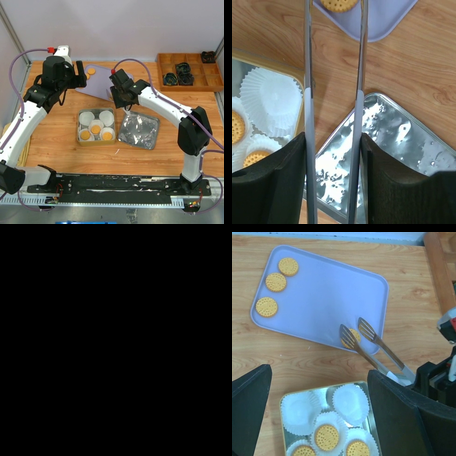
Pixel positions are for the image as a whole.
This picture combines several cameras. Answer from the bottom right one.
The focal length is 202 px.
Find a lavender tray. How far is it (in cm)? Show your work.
Location: (323, 292)
Edges: (260, 281), (384, 321)
Size in the image = sqrt((384 - 260)^2 + (321 - 281)^2) = 130 px
Real size ≈ 31.5 cm
Distance from the camera = focal length * real size / size in the image = 202 * 31.5 / 130 = 48.9 cm
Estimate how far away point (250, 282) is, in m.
0.468
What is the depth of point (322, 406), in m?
0.413
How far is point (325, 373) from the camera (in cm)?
44.8
